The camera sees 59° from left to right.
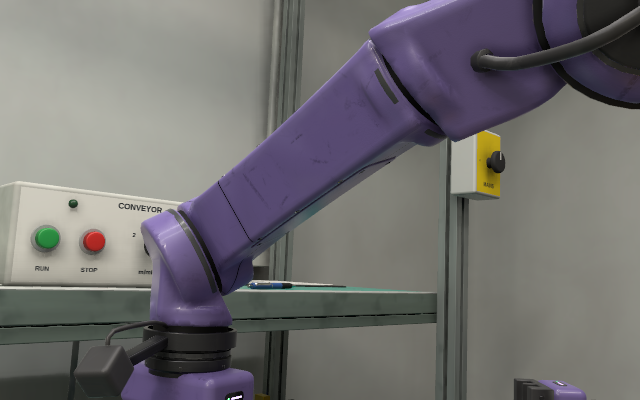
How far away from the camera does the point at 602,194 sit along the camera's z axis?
71.03 inches

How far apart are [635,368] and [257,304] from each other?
1.41 metres

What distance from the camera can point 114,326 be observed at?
24.74 inches

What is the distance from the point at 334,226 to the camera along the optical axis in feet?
5.49

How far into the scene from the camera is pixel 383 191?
1838 millimetres

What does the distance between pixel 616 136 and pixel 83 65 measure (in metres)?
1.55

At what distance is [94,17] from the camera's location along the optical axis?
120.9 centimetres

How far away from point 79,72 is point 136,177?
0.24 m

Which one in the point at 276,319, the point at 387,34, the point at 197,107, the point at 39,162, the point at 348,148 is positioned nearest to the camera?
the point at 387,34

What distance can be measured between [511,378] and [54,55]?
1.69 meters

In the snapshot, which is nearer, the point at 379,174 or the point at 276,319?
the point at 276,319

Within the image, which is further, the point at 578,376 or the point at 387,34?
the point at 578,376

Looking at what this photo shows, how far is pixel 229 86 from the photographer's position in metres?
1.44

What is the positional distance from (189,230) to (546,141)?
1.79m

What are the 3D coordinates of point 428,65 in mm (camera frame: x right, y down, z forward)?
(52, -65, 274)

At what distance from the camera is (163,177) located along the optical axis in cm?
129.9

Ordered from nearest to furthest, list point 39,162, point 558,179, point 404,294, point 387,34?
point 387,34, point 404,294, point 39,162, point 558,179

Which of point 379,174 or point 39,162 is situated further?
point 379,174

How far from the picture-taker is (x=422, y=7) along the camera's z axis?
0.923 ft

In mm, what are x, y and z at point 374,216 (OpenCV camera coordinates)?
(172, 52, 1800)

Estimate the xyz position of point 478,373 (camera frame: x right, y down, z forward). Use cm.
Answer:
(56.6, 62.0, 203.8)

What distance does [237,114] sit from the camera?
4.768ft

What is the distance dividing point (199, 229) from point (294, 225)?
0.07 metres
